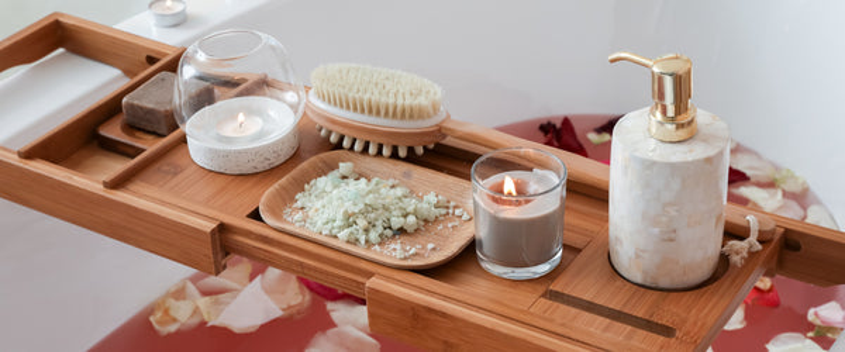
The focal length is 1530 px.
What is the length of the pillar candle in glass at (518, 211) at its widest or tallest, whichever is longer?

0.10 m

Width across the bath brush, please.

0.07 m

Would the pillar candle in glass at (518, 211) make it through a 0.2 m-wide passage? (Y/N)

Y

What's the end-to-end length of the soap dispenser at (668, 182)?

0.17 m

How far off is the glass candle holder at (238, 102) from whoever took this picture?

1.35 m

Planning a pinch grasp: is the soap dispenser at (668, 182) narrower than the 0.059 m finger gap? (Y/N)

N

Figure out the length of the bath brush.

0.12 m

